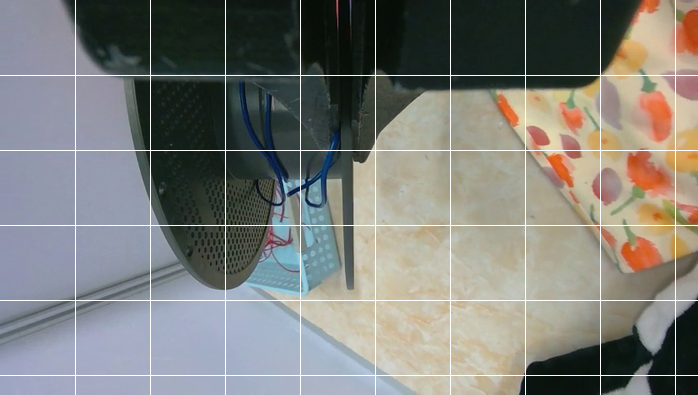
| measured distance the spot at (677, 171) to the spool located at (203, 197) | 32 cm |
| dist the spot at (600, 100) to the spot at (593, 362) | 22 cm |
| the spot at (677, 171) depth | 25 cm |
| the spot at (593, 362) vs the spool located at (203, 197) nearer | the spool located at (203, 197) |
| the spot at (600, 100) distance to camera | 29 cm |
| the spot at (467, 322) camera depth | 43 cm |
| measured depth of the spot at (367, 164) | 48 cm |
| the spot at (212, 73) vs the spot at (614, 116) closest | the spot at (212, 73) |
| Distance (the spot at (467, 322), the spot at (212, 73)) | 46 cm |
